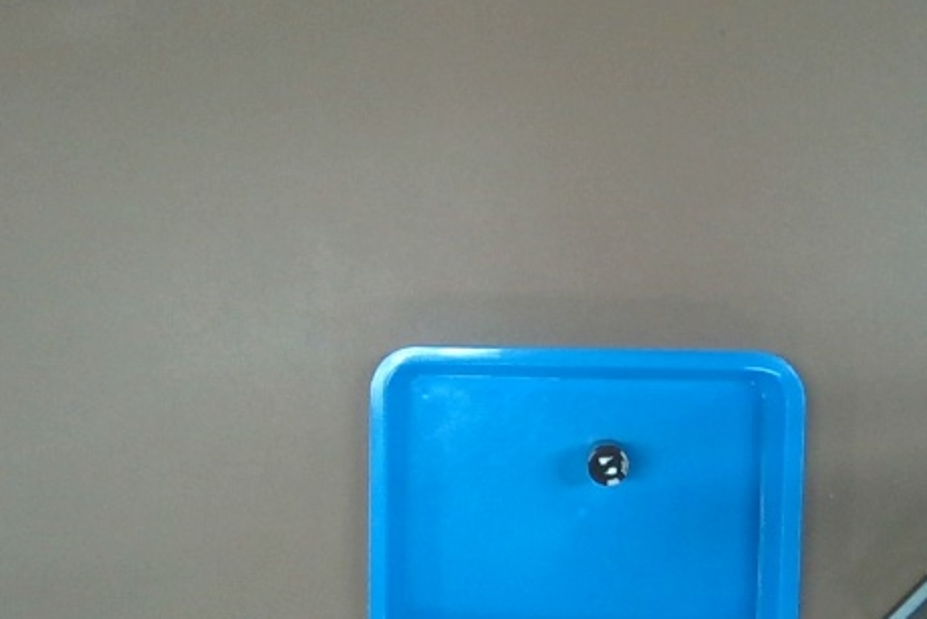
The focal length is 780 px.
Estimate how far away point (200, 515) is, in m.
0.647
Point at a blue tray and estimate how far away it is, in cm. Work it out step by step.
Position in the image: (518, 571)
Edges: (371, 515), (798, 522)
Apparent span = sqrt((798 - 371)**2 + (522 - 515)**2) = 427 px
True span ~ 33.2 cm
Depth = focal length * true span / apparent span = 780 * 33.2 / 427 = 60.6 cm
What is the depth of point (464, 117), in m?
0.626
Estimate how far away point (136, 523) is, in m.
0.650
